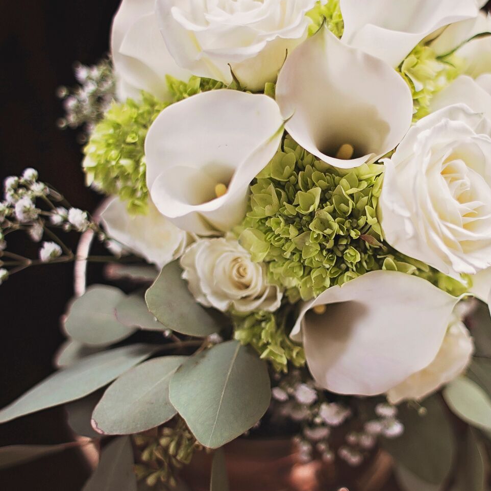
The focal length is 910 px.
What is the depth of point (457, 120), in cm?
35.8
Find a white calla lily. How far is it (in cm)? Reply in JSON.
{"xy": [142, 24], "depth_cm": 39.2}
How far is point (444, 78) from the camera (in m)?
0.405
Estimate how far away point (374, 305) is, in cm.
37.0
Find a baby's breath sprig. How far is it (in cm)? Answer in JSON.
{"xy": [88, 97], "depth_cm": 45.5}
